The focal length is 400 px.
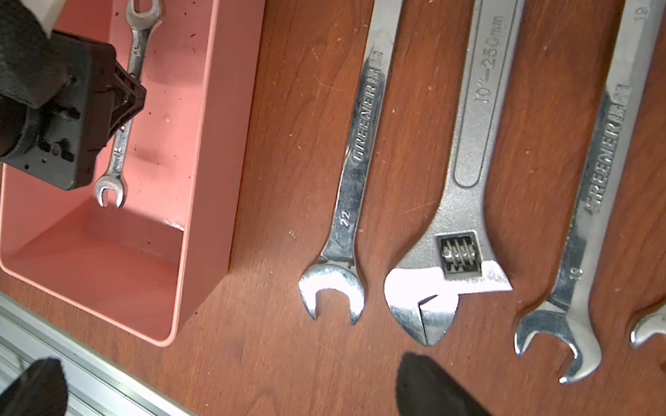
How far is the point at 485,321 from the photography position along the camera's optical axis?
0.887 feet

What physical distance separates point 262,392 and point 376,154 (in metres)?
0.186

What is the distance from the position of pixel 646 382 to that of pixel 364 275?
0.144m

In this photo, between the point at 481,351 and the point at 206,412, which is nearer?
the point at 481,351

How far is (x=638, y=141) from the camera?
0.240 m

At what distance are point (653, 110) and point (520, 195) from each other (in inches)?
2.70

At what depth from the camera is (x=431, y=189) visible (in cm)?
26.3

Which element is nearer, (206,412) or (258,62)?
(258,62)

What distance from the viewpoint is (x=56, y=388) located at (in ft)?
0.264

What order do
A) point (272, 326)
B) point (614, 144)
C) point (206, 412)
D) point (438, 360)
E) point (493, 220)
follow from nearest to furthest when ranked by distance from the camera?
point (614, 144) → point (493, 220) → point (438, 360) → point (272, 326) → point (206, 412)

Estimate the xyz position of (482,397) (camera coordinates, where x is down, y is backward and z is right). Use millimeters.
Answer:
(101, -279, 82)

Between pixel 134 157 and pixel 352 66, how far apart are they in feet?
0.603

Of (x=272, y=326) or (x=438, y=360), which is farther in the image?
(x=272, y=326)

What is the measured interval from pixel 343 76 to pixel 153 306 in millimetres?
188

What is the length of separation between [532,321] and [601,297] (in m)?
0.035

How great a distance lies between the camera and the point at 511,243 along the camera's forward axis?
0.852 feet

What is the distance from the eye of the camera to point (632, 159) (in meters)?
0.242

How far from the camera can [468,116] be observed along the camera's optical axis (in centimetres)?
24.4

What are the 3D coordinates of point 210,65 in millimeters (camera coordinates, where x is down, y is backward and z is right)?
(-69, -195, -63)

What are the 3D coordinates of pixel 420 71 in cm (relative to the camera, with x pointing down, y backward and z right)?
(-7.7, -25.2, 5.0)

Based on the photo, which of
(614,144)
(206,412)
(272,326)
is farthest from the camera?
(206,412)

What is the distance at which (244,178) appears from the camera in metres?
0.288

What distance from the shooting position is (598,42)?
0.235 meters
